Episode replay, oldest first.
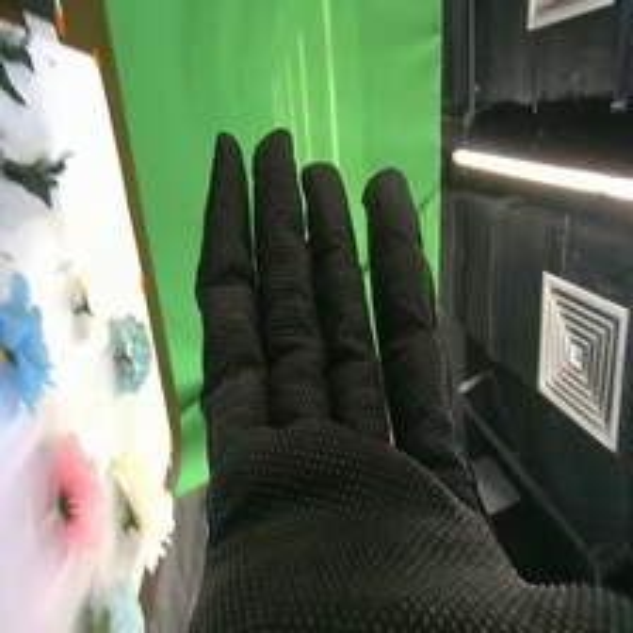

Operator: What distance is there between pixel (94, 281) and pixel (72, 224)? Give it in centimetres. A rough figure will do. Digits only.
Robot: 4
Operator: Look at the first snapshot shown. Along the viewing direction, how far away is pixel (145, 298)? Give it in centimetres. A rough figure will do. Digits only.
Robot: 43
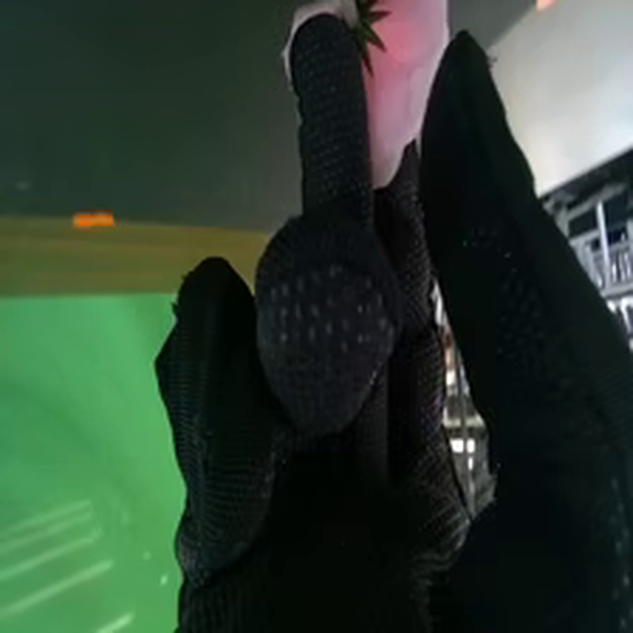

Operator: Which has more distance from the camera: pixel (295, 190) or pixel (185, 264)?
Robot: pixel (185, 264)
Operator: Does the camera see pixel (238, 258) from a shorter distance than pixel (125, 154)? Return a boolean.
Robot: False
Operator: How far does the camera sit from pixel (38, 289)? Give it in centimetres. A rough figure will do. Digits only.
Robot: 25
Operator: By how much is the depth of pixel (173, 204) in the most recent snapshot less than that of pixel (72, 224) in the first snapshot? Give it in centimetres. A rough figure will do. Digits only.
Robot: 7
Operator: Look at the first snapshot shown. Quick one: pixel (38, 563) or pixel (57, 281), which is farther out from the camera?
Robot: pixel (57, 281)
